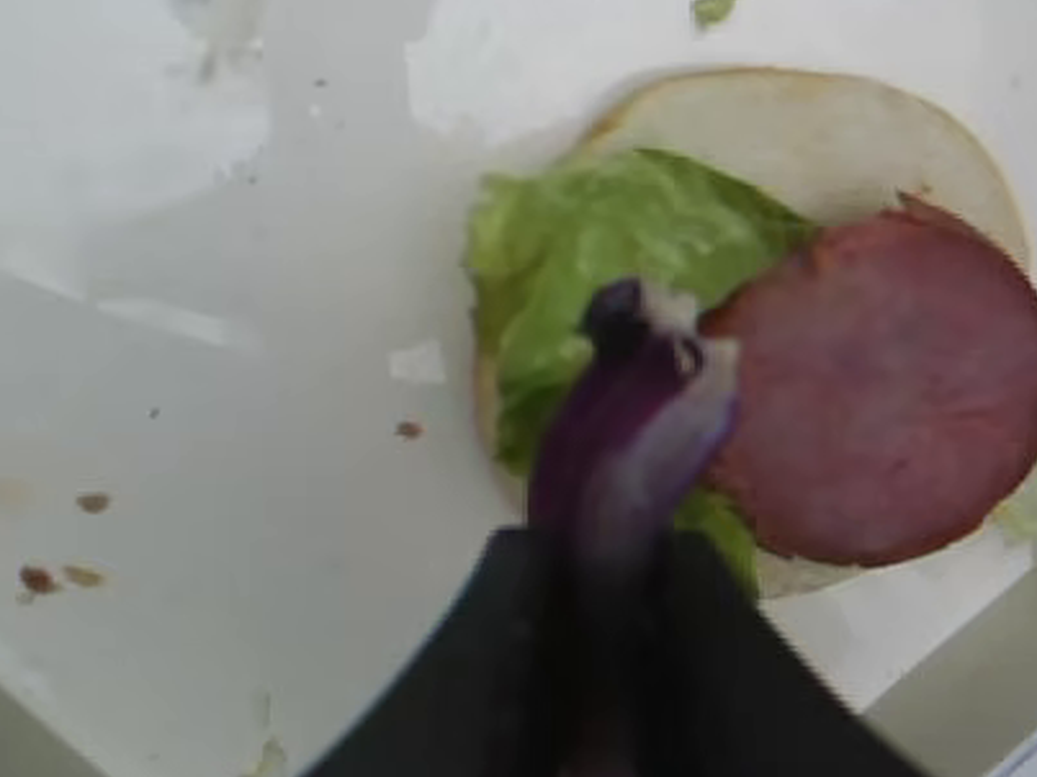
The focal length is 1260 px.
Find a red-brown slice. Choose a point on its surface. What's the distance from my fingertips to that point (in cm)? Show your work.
Where the fingertips would meet: at (605, 622), depth: about 12.1 cm
Red-brown slice: at (904, 364), depth: about 19.2 cm
Ahead = object depth - fingertip depth = 19.2 - 12.1 = 7.1 cm
Right of the fingertips: about 4.6 cm
Down from the fingertips: about -2.3 cm
Distance = sqrt(ahead^2 + right^2 + down^2) = sqrt(7.1^2 + 4.6^2 + (-2.3)^2) = 8.8 cm
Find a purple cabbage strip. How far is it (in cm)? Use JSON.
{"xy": [639, 428], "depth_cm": 11.1}
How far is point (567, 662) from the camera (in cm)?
11.4
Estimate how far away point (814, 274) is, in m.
0.184
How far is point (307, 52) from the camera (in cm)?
19.1
